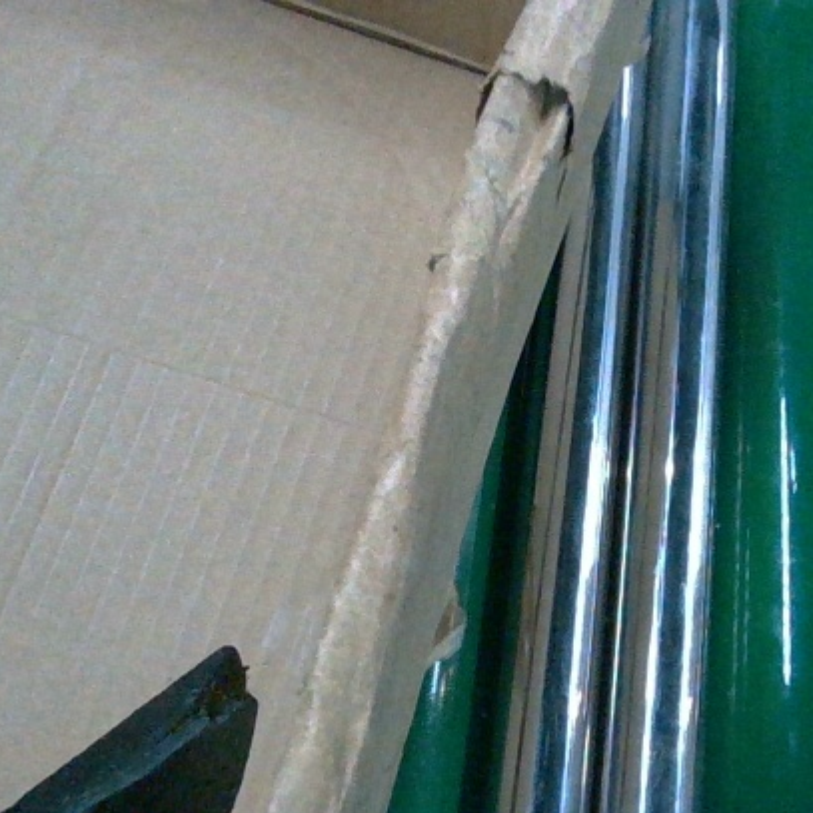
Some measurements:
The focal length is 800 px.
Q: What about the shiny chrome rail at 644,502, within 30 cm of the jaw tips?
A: Yes.
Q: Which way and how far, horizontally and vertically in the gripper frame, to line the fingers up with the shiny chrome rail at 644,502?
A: 3.7 cm to the right / 7.5 cm down.
